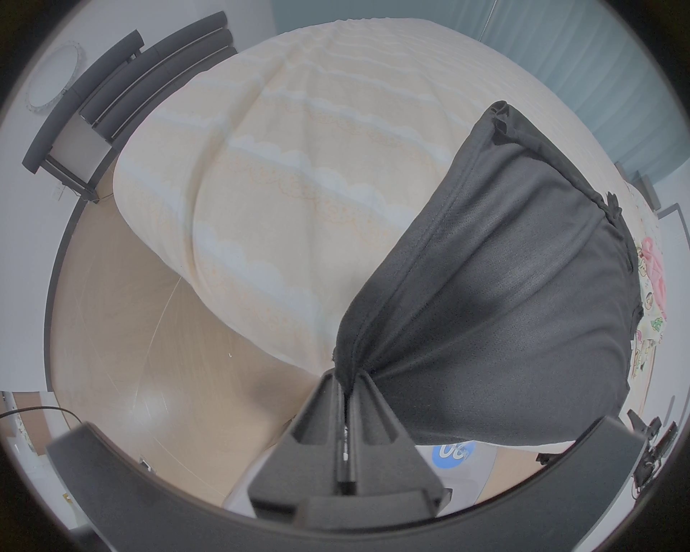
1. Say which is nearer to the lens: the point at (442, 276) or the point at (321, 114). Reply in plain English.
The point at (442, 276) is nearer the lens.
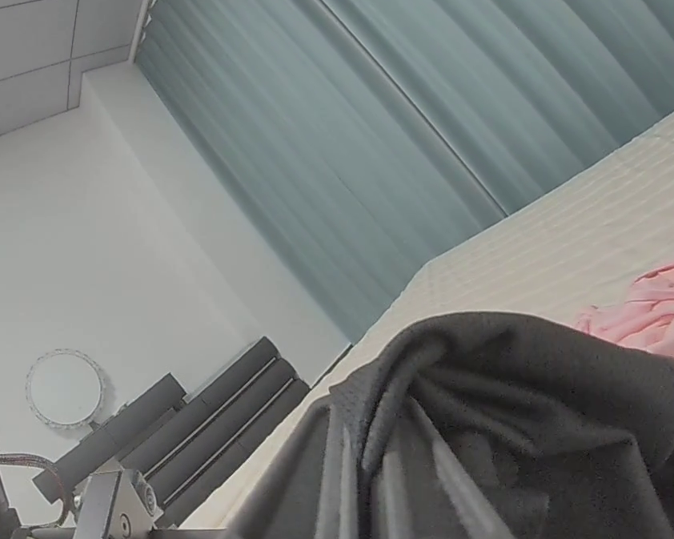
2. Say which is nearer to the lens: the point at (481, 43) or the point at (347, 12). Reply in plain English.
The point at (481, 43) is nearer the lens.
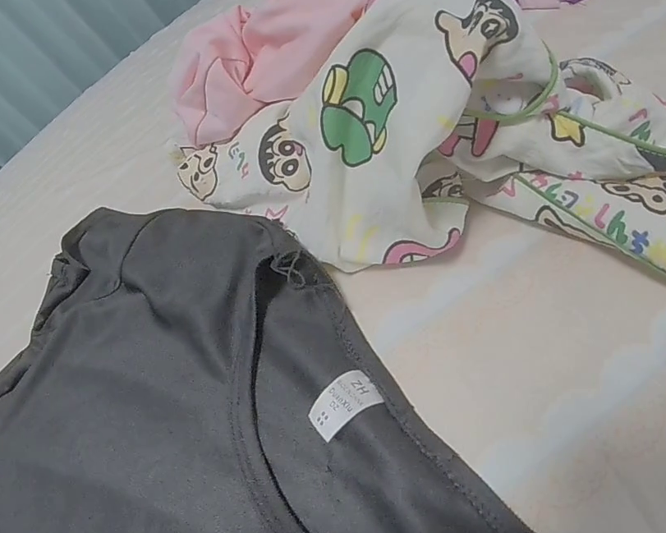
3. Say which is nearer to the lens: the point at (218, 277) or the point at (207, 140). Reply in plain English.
The point at (218, 277) is nearer the lens.
